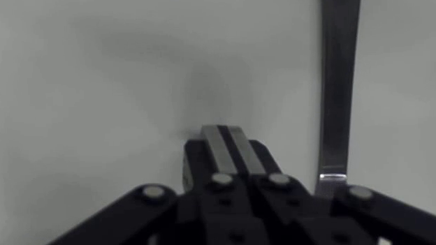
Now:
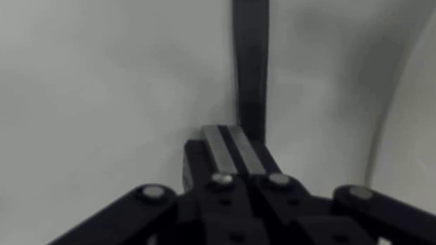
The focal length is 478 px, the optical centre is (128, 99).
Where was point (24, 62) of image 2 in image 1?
[209, 35]
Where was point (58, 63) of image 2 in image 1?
[243, 33]
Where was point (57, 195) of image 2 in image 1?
hidden
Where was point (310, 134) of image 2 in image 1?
out of view
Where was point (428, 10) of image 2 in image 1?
out of view
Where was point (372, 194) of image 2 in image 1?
on the gripper
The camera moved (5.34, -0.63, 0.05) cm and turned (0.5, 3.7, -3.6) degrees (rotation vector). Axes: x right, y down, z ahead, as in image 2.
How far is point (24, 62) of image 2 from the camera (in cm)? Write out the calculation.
Match in image 1: (209, 35)
Lens distortion: small
Without the rotation = (209, 35) rotated by (-0.5, -3.7, 3.6) degrees = (181, 44)
Disparity in x = 181 − 24 = 157 px
Pixels from centre = 181 − 128 = 53 px
Depth = (focal length × move right − pixels from centre × move ahead) ÷ disparity = (478 × 5.34 − 53 × 0.05) ÷ 157 = (2552.52 − 2.65) ÷ 157 = 2549.87 ÷ 157 = 16.2 cm
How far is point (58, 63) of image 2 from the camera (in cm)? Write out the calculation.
Match in image 1: (243, 33)
Lens distortion: small
Without the rotation = (243, 33) rotated by (-0.5, -3.7, 3.6) degrees = (214, 44)
Disparity in x = 214 − 58 = 156 px
Pixels from centre = 214 − 128 = 86 px
Depth = (focal length × move right − pixels from centre × move ahead) ÷ disparity = (478 × 5.34 − 86 × 0.05) ÷ 156 = (2552.52 − 4.3) ÷ 156 = 2548.22 ÷ 156 = 16.3 cm
